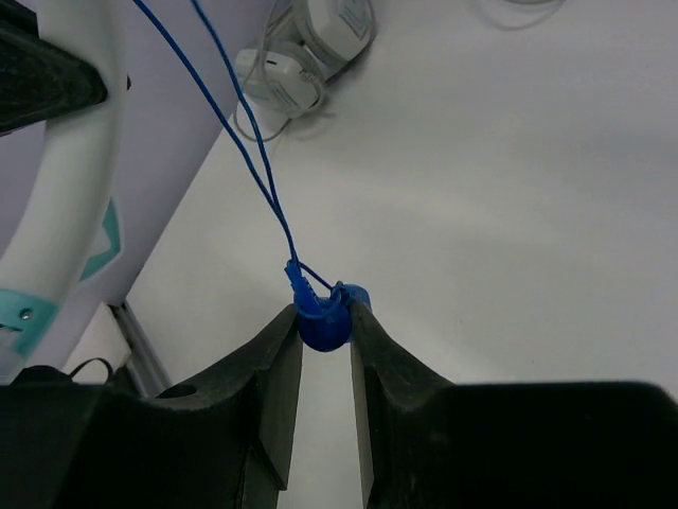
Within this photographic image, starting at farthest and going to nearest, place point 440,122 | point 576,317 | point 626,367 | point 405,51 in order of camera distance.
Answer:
1. point 405,51
2. point 440,122
3. point 576,317
4. point 626,367

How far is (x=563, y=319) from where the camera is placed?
0.240 meters

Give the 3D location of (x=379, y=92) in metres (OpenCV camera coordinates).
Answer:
(0.040, -0.172, 0.436)

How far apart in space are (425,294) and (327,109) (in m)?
0.280

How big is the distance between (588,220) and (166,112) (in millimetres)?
639

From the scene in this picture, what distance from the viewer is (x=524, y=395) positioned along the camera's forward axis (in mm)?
33

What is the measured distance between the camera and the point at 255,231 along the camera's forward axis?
49.0 centimetres

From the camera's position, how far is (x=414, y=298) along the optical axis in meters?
0.312

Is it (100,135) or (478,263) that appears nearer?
(100,135)

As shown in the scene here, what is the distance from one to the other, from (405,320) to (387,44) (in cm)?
32.1

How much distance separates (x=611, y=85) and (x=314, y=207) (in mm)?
269

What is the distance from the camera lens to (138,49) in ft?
2.042

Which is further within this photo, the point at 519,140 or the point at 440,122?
the point at 440,122

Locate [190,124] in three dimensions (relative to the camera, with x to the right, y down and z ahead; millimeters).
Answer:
(-253, -223, 698)

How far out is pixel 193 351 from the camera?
0.479 metres

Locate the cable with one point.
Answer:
(245, 155)

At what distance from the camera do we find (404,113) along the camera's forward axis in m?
0.398

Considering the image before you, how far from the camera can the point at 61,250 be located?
0.168 metres
